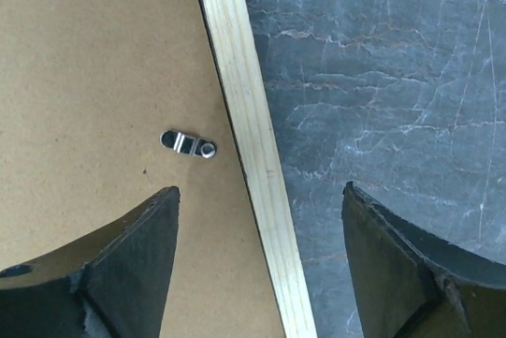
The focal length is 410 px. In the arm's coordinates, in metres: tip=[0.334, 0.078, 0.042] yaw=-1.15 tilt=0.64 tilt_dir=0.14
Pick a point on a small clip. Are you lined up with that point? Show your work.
Small clip: at (191, 145)
Going straight down, the gripper lands at: (252, 180)
Gap right in the image ≈ -0.023 m
Gap up in the image ≈ 0.014 m
Image right, in the arm's axes = (cos(yaw), sin(yaw)) = (cos(-1.15), sin(-1.15)) = (0.408, -0.913)
Image up, in the arm's axes = (-sin(yaw), cos(yaw)) = (0.913, 0.408)
Move = gap right · image right + gap up · image up = -0.023 · (0.408, -0.913) + 0.014 · (0.913, 0.408) = (0.003, 0.027) m
Goal = tip + move = (0.334, 0.078) + (0.003, 0.027) = (0.337, 0.105) m
Length of the move = √(0.003² + 0.027²) = 0.027 m
Lined up (within 0.02 m)? 0.027 ≥ 0.02, so no
